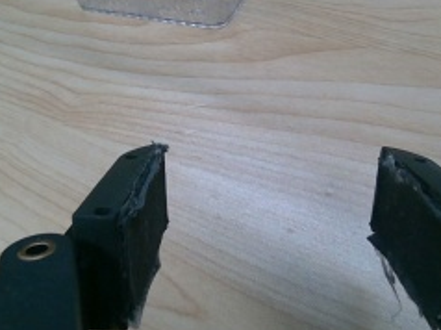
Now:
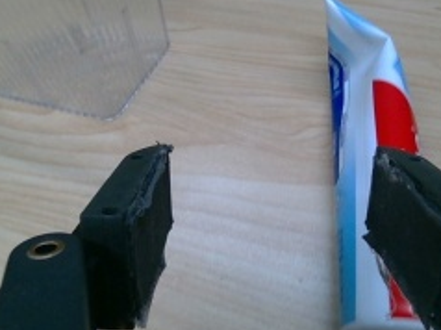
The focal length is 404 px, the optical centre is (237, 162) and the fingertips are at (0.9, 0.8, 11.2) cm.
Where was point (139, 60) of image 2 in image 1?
out of view
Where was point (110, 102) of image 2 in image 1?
[215, 11]
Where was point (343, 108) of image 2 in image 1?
out of view
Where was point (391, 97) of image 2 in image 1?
out of view
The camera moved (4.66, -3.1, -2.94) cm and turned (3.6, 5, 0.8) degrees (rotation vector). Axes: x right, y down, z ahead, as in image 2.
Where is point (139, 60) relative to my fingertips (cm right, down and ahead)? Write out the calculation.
In image 1: out of view, so can't triangulate
Estimated depth ≈ 24.6 cm
Right of the camera = (x - centre x) * depth / focal length = (139 - 237) * 24.6 / 404 = -6.0 cm
Down from the camera = (y - centre y) * depth / focal length = (60 - 162) * 24.6 / 404 = -6.2 cm
Offset = (right, down, depth) - fingertips = (-6.0, -6.2, 24.6) - (0.9, 0.8, 11.2) = (-6.9, -7.0, 13.4) cm
Between the fingers? no
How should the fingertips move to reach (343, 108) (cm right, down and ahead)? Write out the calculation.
In image 1: out of view, so can't triangulate
Estimated depth ≈ 20.1 cm
Right of the camera = (x - centre x) * depth / focal length = (343 - 237) * 20.1 / 404 = 5.3 cm
Down from the camera = (y - centre y) * depth / focal length = (108 - 162) * 20.1 / 404 = -2.7 cm
Offset = (right, down, depth) - fingertips = (5.3, -2.7, 20.1) - (0.9, 0.8, 11.2) = (4.4, -3.5, 8.9) cm
Between the fingers? no
